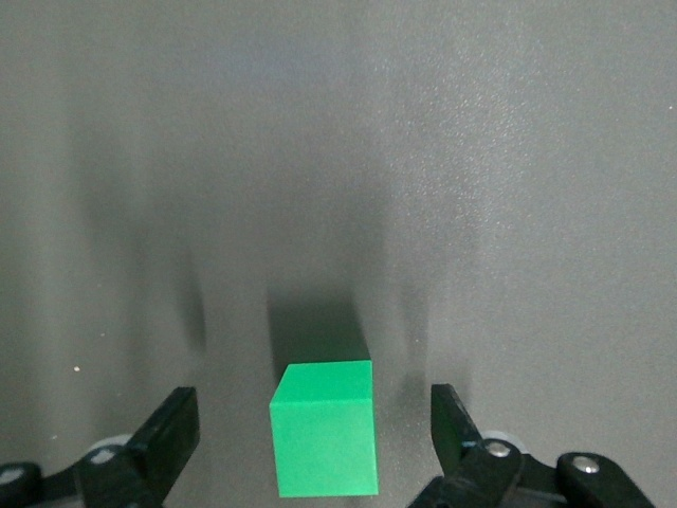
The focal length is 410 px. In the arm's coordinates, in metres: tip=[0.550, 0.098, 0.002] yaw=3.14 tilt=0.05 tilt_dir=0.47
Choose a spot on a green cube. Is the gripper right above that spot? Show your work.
Green cube: pixel (326, 429)
Spot straight below the gripper: (316, 413)
Gap right in the image ≈ 0.007 m
Gap up in the image ≈ 0.009 m, after correcting for the viewing angle (in raw pixels, the point is below the landing spot)
Image right, in the arm's axes = (cos(yaw), sin(yaw)) = (cos(3.14), sin(3.14)) = (-1.000, 0.002)
Image up, in the arm's axes = (-sin(yaw), cos(yaw)) = (-0.002, -1.000)
Move = gap right · image right + gap up · image up = 0.007 · (-1.000, 0.002) + 0.009 · (-0.002, -1.000) = (-0.007, -0.009) m
Goal = tip + move = (0.550, 0.098) + (-0.007, -0.009) = (0.543, 0.089) m
Distance to move = √((-0.007)² + (-0.009)²) = 0.011 m
Lined up (within 0.02 m)? 0.011 < 0.02, so yes
